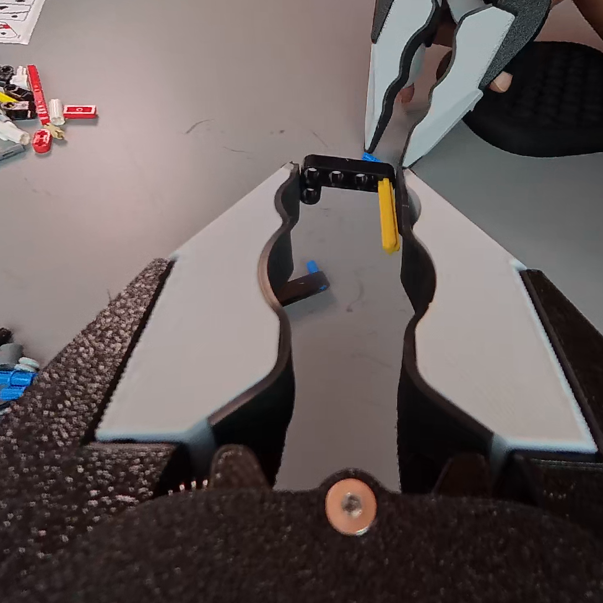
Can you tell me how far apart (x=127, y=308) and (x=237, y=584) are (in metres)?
0.052

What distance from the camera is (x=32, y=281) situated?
21.2 centimetres

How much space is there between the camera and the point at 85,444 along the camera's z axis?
0.070m

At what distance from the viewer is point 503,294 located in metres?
0.085

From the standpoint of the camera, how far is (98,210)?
9.16 inches

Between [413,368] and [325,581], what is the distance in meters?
0.033

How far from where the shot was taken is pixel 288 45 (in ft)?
1.067

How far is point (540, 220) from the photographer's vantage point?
25.7 cm

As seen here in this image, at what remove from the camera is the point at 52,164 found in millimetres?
245

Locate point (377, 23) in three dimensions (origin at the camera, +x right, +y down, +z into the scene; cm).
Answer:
(4.4, -16.4, 23.3)

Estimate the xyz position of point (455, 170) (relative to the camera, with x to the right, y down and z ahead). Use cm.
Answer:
(10.1, -8.7, 27.2)

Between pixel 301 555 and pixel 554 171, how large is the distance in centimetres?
31.0

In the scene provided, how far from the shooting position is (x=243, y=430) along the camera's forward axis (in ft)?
0.245

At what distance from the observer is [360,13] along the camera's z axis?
364mm

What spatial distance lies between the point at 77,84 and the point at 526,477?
1.050 ft

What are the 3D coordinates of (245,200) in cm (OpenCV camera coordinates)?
(-1.4, -2.7, 11.4)
